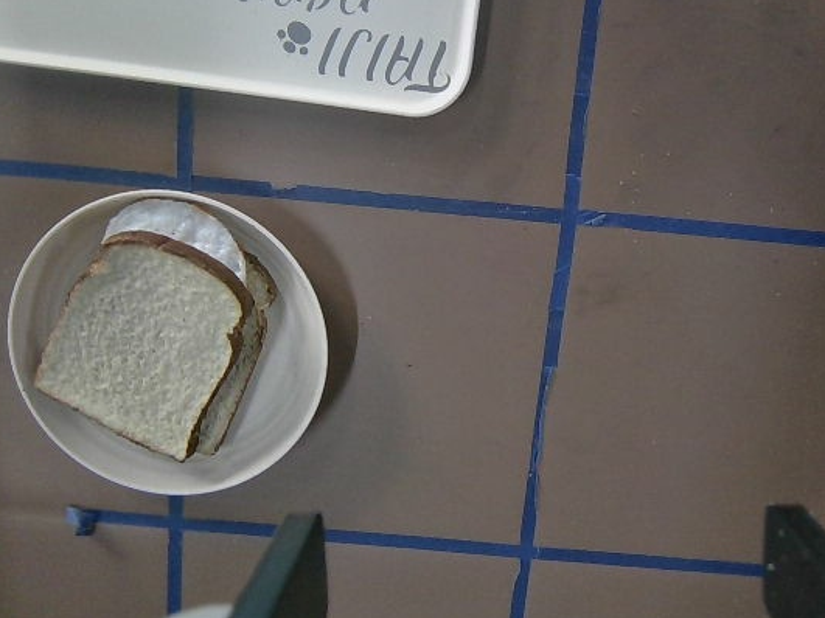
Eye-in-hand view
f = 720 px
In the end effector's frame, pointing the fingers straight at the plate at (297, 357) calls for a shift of 135 mm left and 36 mm down.
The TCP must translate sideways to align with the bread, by 218 mm left.
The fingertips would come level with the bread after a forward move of 270 mm.
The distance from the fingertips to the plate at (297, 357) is 335 mm.
